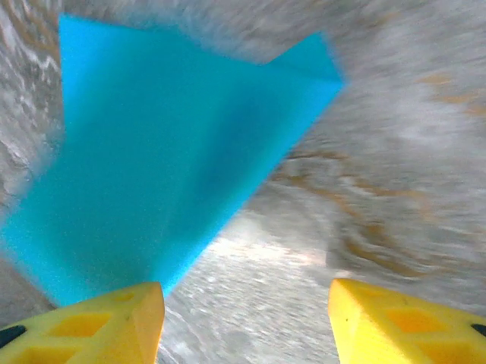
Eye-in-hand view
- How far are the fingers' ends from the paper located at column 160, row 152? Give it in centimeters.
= 5.3
